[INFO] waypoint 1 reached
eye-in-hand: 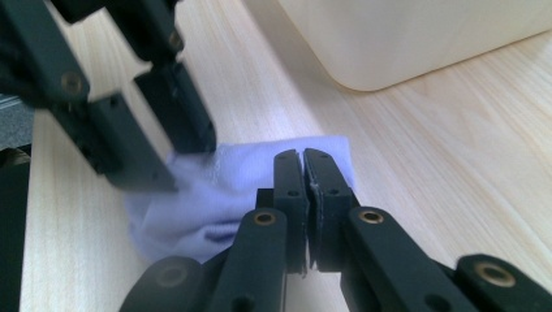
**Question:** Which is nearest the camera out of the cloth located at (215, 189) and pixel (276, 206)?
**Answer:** It's pixel (276, 206).

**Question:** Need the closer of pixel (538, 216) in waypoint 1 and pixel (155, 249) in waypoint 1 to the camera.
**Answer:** Going with pixel (155, 249) in waypoint 1.

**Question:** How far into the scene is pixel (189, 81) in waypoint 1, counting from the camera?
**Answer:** Maybe 115 mm.

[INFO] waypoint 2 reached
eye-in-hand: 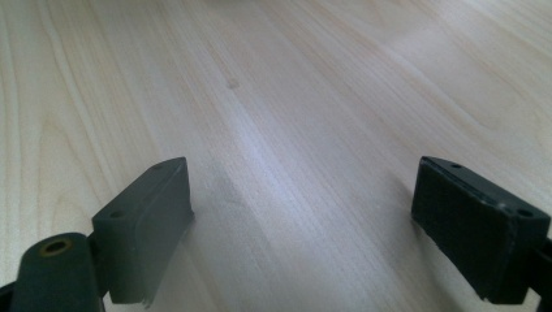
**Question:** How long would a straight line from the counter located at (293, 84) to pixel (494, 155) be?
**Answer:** Estimated: 87 mm.

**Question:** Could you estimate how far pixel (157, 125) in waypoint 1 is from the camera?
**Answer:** Approximately 174 mm.

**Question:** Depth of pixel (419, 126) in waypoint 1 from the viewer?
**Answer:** 164 mm from the camera.

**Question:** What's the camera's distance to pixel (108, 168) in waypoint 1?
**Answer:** It's roughly 96 mm from the lens.

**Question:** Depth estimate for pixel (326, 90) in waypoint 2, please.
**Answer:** That's 129 mm.

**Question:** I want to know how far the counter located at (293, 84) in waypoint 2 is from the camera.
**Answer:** The counter located at (293, 84) in waypoint 2 sits about 131 mm away.

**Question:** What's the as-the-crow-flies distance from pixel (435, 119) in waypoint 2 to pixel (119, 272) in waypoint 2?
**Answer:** Estimated: 125 mm.

